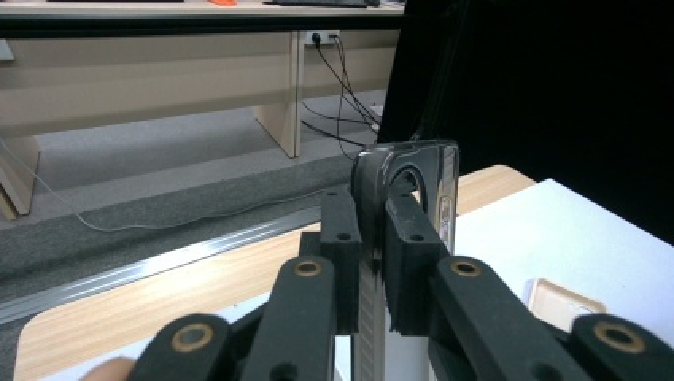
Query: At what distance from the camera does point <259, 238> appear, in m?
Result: I'd estimate 1.38 m.
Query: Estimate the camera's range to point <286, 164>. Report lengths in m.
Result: About 1.83 m.
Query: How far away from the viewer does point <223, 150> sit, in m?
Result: Its depth is about 1.89 m.
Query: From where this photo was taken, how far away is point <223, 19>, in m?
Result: About 1.05 m from the camera.
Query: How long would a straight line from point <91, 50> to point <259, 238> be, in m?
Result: I'd say 0.91 m.
